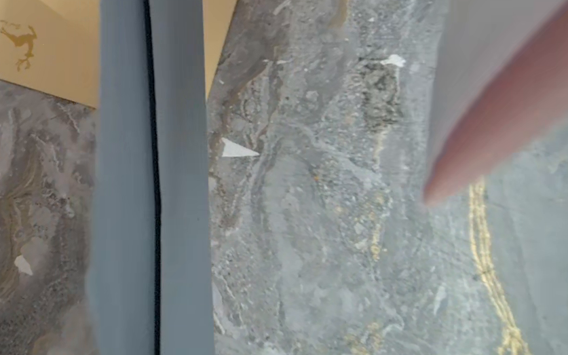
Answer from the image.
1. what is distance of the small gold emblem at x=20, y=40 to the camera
Maybe 9.6 in.
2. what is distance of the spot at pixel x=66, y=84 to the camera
Maybe 9.5 in.
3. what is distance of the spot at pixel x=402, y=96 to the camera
Maybe 10.3 in.
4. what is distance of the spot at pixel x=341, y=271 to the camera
Maybe 9.6 in.
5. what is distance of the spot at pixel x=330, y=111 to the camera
Maybe 10.1 in.
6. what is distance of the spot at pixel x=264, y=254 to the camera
Maybe 9.4 in.
